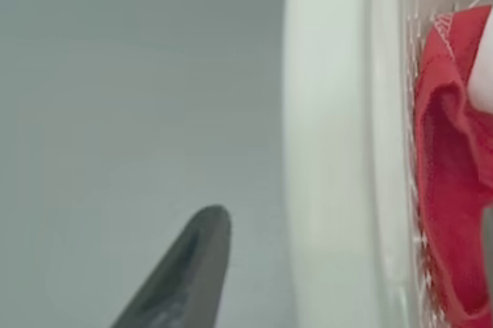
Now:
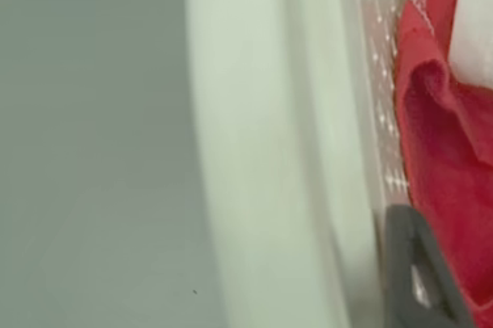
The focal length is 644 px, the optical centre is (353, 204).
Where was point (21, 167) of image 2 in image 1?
[131, 131]
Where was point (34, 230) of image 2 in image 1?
[133, 191]
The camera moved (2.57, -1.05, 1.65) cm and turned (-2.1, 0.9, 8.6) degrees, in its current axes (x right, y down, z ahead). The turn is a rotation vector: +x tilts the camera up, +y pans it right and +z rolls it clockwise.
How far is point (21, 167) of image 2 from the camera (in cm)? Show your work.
Match in image 1: (131, 131)
Lens distortion: small
Without the rotation = (131, 131) rotated by (2.1, -0.9, -8.6) degrees = (108, 142)
Parallax in x = 108 - 21 = 87 px
Pixels from centre = 108 - 353 = -245 px
Depth = (focal length * move right - pixels from centre * move ahead) / parallax = (644 * 2.57 - (-245) * 1.65) / 87 = (1655.08 - (-404.25)) / 87 = 2059.33 / 87 = 23.7 cm
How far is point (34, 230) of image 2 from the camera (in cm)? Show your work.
Match in image 1: (133, 191)
Lens distortion: small
Without the rotation = (133, 191) rotated by (2.1, -0.9, -8.6) degrees = (120, 201)
Parallax in x = 120 - 34 = 86 px
Pixels from centre = 120 - 353 = -233 px
Depth = (focal length * move right - pixels from centre * move ahead) / parallax = (644 * 2.57 - (-233) * 1.65) / 86 = (1655.08 - (-384.45)) / 86 = 2039.53 / 86 = 23.7 cm
